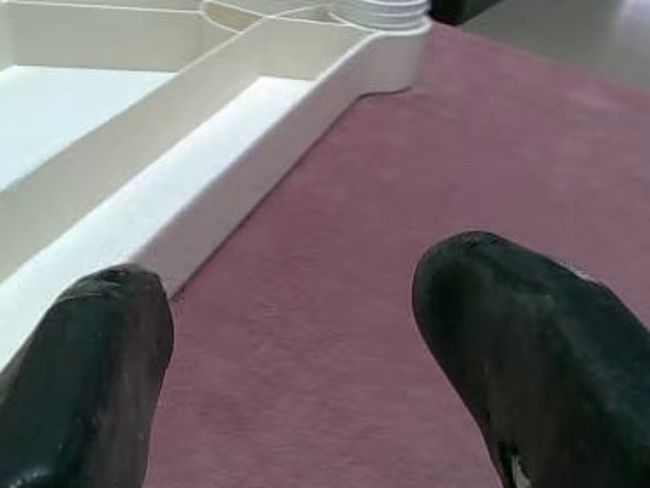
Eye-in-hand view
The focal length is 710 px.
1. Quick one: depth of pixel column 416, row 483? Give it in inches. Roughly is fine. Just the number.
8
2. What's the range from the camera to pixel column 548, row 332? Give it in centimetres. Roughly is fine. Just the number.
7
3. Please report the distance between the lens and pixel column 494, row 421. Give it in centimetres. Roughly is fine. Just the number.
9
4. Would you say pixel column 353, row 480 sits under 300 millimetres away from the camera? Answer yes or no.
Yes
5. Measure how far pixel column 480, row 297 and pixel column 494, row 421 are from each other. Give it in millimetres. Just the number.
15
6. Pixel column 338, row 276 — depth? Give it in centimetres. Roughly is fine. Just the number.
26
